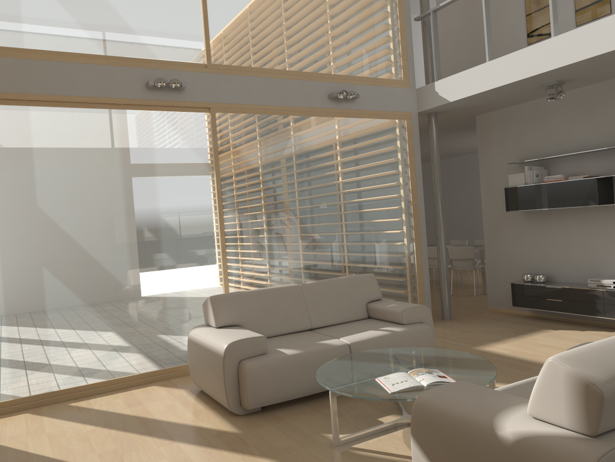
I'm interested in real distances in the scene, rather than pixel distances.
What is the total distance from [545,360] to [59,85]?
16.5 feet

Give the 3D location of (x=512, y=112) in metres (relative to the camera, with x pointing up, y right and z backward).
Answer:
(1.53, 2.64, -6.86)

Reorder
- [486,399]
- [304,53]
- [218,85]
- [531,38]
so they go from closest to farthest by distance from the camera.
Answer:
[486,399] < [218,85] < [304,53] < [531,38]

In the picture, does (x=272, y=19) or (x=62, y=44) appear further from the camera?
(x=272, y=19)

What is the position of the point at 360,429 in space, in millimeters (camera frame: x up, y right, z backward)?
(-1334, 354, -3590)

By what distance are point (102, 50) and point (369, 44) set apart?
10.2 feet

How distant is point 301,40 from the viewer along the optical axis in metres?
5.97

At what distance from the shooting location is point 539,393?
2058mm

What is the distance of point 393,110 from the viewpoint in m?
6.60

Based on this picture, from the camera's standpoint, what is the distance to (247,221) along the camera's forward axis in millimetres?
5604

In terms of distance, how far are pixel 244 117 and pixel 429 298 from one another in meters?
3.28

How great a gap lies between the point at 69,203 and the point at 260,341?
2.19 m

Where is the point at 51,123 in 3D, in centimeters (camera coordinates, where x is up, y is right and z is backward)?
(95, -226, -472)

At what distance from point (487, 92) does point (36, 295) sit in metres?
5.03

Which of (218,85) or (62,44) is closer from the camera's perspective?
(62,44)

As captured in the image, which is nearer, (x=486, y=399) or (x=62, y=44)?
(x=486, y=399)

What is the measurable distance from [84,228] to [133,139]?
37.5 inches

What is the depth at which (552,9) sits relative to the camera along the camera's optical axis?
5.14 meters

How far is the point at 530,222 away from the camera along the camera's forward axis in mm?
6761

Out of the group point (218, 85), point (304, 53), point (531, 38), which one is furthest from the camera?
point (531, 38)

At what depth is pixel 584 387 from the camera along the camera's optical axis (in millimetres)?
1895

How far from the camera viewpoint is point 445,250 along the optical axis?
6.91 m

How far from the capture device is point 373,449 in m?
3.26
